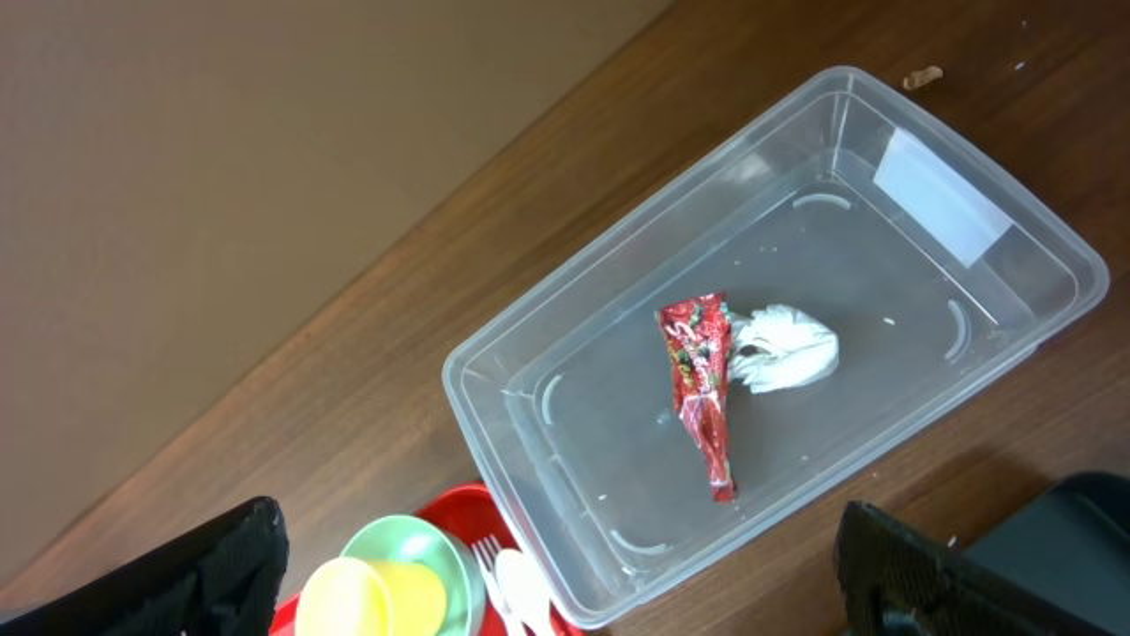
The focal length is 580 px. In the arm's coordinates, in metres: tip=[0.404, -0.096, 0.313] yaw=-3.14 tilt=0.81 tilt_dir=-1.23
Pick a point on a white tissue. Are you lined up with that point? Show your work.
White tissue: at (795, 359)
Where the gripper would land if it went straight down: (720, 514)
Offset right in the picture ≈ 0.056 m
Offset up in the picture ≈ 0.094 m
Picture right, in the arm's axes = (cos(yaw), sin(yaw)) = (cos(-3.14), sin(-3.14)) = (-1.000, -0.002)
Picture up, in the arm's axes = (-sin(yaw), cos(yaw)) = (0.002, -1.000)
Move = offset right × picture right + offset up × picture up = 0.056 × (-1.000, -0.002) + 0.094 × (0.002, -1.000) = (-0.056, -0.094) m
Target = tip + move = (0.404, -0.096) + (-0.056, -0.094) = (0.348, -0.190) m
Length of the move = √((-0.056)² + (-0.094)²) = 0.109 m
Lined up (within 0.02 m)? 0.109 ≥ 0.02, so no
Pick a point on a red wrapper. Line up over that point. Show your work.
Red wrapper: at (693, 318)
Where the gripper would land if it went straight down: (720, 514)
Offset right in the picture ≈ -0.006 m
Offset up in the picture ≈ 0.125 m
Picture right, in the arm's axes = (cos(yaw), sin(yaw)) = (cos(-3.14), sin(-3.14)) = (-1.000, -0.002)
Picture up, in the arm's axes = (-sin(yaw), cos(yaw)) = (0.002, -1.000)
Move = offset right × picture right + offset up × picture up = -0.006 × (-1.000, -0.002) + 0.125 × (0.002, -1.000) = (0.006, -0.125) m
Target = tip + move = (0.404, -0.096) + (0.006, -0.125) = (0.410, -0.221) m
Length of the move = √(0.006² + (-0.125)²) = 0.125 m
Lined up before the move (within 0.02 m)? 0.125 ≥ 0.02, so no
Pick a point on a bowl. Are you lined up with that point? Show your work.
Bowl: at (401, 539)
Where the gripper would land if it went straight down: (720, 514)
Offset right in the picture ≈ -0.223 m
Offset up in the picture ≈ -0.021 m
Picture right, in the arm's axes = (cos(yaw), sin(yaw)) = (cos(-3.14), sin(-3.14)) = (-1.000, -0.002)
Picture up, in the arm's axes = (-sin(yaw), cos(yaw)) = (0.002, -1.000)
Move = offset right × picture right + offset up × picture up = -0.223 × (-1.000, -0.002) + (-0.021) × (0.002, -1.000) = (0.223, 0.021) m
Target = tip + move = (0.404, -0.096) + (0.223, 0.021) = (0.627, -0.075) m
Length of the move = √(0.223² + 0.021²) = 0.224 m
Lined up (within 0.02 m)? 0.224 ≥ 0.02, so no
